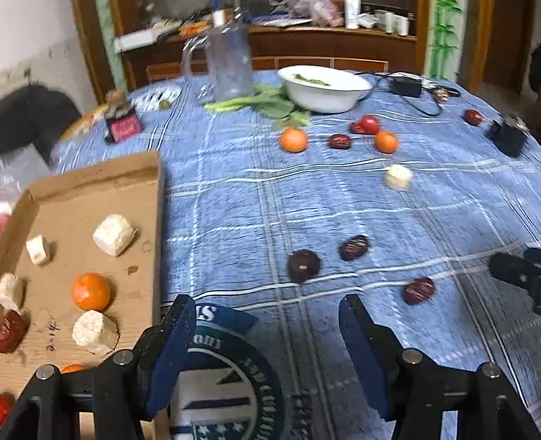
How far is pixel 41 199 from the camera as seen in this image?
298 mm

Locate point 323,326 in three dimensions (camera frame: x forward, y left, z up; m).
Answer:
(0.192, -0.038, -0.076)

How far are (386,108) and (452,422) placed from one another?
47.9 cm

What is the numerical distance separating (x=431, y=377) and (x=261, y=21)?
1163mm

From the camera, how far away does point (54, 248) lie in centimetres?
24.9

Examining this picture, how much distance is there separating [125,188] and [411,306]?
330 millimetres

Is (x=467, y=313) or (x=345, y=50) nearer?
(x=467, y=313)

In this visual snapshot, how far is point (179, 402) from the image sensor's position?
154 millimetres

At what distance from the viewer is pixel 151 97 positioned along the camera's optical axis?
0.55 metres

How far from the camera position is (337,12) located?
0.80m

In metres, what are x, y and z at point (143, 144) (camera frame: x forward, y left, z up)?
(0.393, 0.191, 0.114)

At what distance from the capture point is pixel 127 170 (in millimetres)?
311

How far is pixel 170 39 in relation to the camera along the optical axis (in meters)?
0.91

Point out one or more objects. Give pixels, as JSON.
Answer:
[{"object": "cardboard tray", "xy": [151, 209]}]

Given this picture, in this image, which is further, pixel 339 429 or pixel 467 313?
pixel 467 313

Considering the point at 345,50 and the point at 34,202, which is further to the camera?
the point at 345,50

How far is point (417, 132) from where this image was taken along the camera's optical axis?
393 millimetres

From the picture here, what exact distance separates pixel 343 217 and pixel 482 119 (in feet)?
1.47
